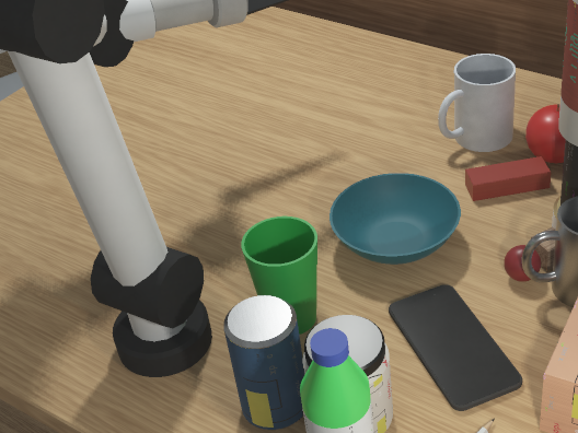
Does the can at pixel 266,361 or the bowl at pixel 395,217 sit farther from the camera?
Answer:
the bowl
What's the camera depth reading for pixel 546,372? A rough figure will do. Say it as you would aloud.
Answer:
eight hundred forty millimetres
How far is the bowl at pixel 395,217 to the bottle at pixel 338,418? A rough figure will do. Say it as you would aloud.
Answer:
four hundred nine millimetres
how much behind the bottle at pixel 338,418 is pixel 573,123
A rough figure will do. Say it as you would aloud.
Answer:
one hundred ninety millimetres
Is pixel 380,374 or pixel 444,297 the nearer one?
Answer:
pixel 380,374
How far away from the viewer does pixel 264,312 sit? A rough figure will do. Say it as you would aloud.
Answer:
eight hundred eighty millimetres
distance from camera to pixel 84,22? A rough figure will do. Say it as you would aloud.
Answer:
seven hundred forty-seven millimetres
